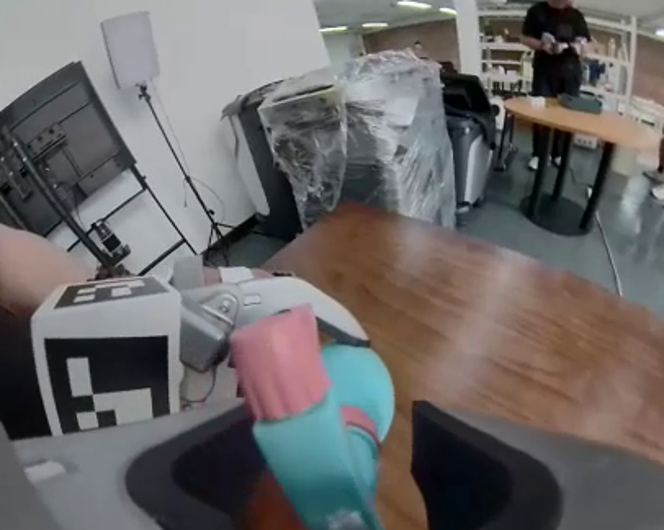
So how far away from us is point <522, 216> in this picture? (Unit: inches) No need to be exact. 57 in.
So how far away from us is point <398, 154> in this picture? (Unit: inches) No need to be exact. 29 in.
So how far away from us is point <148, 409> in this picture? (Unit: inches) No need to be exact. 3 in.
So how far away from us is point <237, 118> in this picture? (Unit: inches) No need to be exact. 50 in.
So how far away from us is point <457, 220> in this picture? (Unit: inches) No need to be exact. 61 in.
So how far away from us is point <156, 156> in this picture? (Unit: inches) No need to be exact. 53 in.
